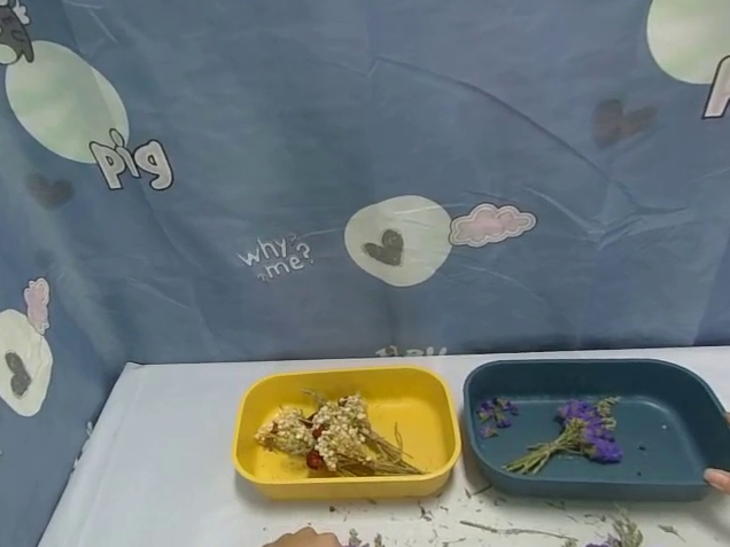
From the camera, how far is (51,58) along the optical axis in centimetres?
51.5

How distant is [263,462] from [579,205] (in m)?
0.473

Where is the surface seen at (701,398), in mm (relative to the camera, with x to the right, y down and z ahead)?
(360, 152, 648)

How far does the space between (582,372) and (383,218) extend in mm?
306

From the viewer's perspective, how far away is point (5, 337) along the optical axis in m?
0.521

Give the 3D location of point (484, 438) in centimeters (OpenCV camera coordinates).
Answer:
(13.2, 20.6, 63.4)

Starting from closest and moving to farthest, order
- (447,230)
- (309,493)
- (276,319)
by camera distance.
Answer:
(309,493) → (447,230) → (276,319)

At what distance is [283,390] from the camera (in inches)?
26.38

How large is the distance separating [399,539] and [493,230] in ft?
1.251

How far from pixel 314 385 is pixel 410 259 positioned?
21.0 centimetres

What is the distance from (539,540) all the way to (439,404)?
18.9 centimetres

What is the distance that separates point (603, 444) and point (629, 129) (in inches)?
14.00

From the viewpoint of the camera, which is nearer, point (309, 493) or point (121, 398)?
point (309, 493)

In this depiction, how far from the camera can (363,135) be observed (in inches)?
22.19

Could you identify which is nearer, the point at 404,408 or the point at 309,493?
the point at 309,493

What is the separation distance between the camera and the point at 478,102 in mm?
559

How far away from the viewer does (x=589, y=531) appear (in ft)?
1.802

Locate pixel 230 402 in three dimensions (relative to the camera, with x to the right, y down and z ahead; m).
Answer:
(-0.182, 0.194, 0.727)

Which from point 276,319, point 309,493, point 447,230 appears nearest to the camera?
point 309,493

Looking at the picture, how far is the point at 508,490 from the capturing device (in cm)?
58.9

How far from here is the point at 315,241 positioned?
2.125ft

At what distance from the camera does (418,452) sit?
0.622 meters
